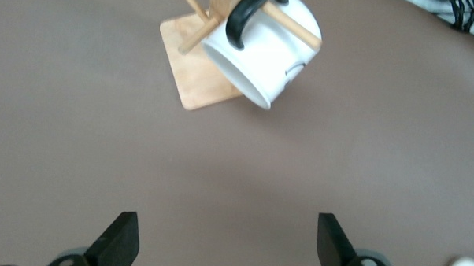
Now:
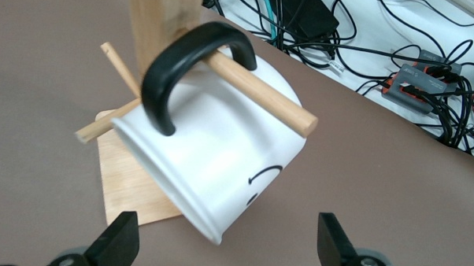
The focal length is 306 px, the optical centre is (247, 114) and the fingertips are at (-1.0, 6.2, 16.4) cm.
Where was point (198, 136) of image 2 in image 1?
[257, 48]
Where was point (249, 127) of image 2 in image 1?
[285, 41]
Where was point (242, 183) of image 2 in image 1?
[282, 74]
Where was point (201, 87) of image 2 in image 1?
[256, 19]
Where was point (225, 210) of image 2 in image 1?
[272, 90]
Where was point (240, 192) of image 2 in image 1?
[280, 79]
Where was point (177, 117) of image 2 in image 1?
[244, 39]
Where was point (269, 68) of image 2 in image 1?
[296, 3]
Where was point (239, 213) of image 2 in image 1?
[279, 92]
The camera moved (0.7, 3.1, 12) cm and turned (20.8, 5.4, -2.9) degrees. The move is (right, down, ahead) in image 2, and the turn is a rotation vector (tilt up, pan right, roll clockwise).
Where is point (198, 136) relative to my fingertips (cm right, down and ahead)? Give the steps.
In image 1: (257, 48)
Lens distortion: small
Corrected for the turn = (257, 48) rotated by (-20.8, -5.4, 2.9) degrees = (228, 160)
Disparity in x = 228 − 198 = 30 px
Pixels from centre = 228 − 247 = -19 px
Depth = (focal length × move right − pixels from centre × move ahead) / disparity = (306 × 0.7 − (-19) × 12) / 30 = (214.2 − (-228)) / 30 = 442.2 / 30 = 14.7 cm
Right of the camera = (x − centre x) × depth / focal length = (198 − 247) × 14.7 / 306 = -2.4 cm
Down from the camera = (y − centre y) × depth / focal length = (136 − 114) × 14.7 / 306 = 1.1 cm
Offset = (right, down, depth) − fingertips = (-2.4, 1.1, 14.7) − (-1.0, 6.2, 16.4) = (-1.4, -5.1, -1.7) cm
Between the fingers? no
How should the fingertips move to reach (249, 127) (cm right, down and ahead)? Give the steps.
In image 1: (285, 41)
Lens distortion: small
Corrected for the turn = (285, 41) rotated by (-20.8, -5.4, 2.9) degrees = (256, 155)
Disparity in y = 155 − 127 = 28 px
Pixels from centre = 155 − 114 = 41 px
Depth = (focal length × move down − pixels from centre × move ahead) / disparity = (306 × 3.1 − 41 × 12) / 28 = (948.6 − 492) / 28 = 456.6 / 28 = 16.3 cm
Right of the camera = (x − centre x) × depth / focal length = (249 − 247) × 16.3 / 306 = 0.1 cm
Down from the camera = (y − centre y) × depth / focal length = (127 − 114) × 16.3 / 306 = 0.7 cm
Offset = (right, down, depth) − fingertips = (0.1, 0.7, 16.3) − (-1.0, 6.2, 16.4) = (1.1, -5.5, -0.1) cm
Between the fingers? no
